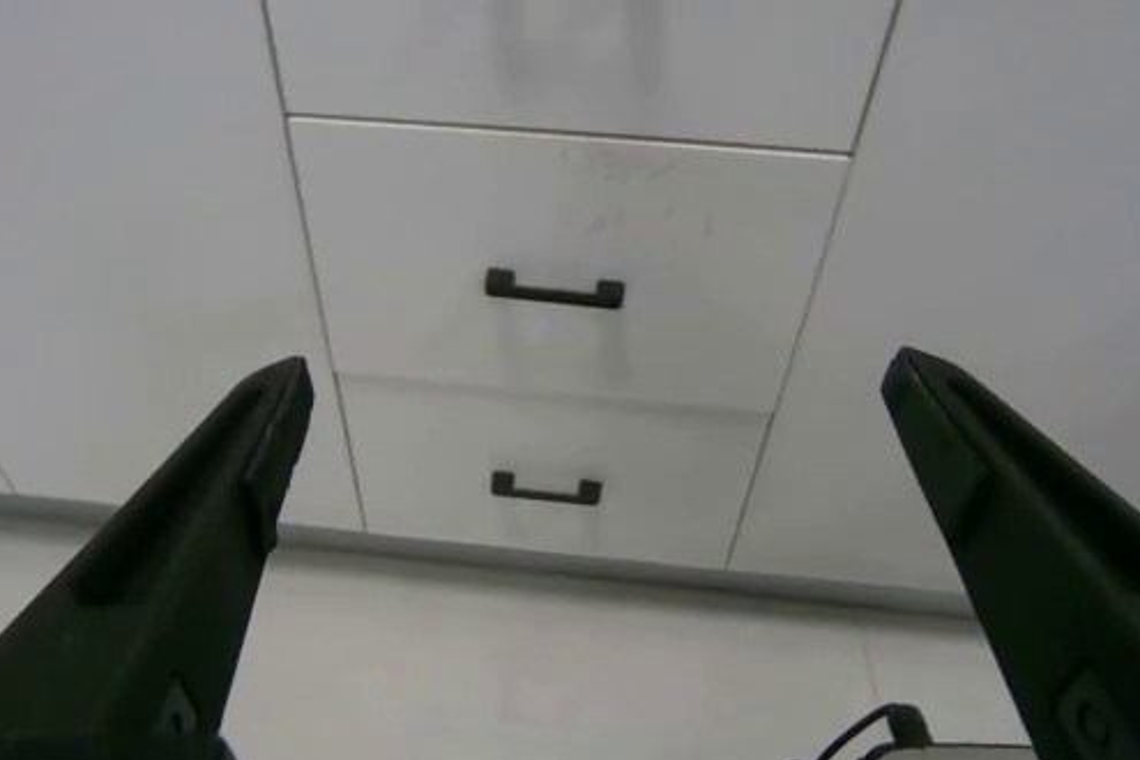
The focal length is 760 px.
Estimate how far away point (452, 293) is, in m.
0.57
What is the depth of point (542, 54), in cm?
46.1
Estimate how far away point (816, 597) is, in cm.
84.1
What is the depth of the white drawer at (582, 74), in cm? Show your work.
Physical size ≈ 36.6 cm
Endpoints: (282, 74), (871, 74)
Size in pixels = 871 - 282 = 589 px
Distance from the camera = focal length × physical size / size in pixels = 760 × 36.6 / 589 = 47.2 cm
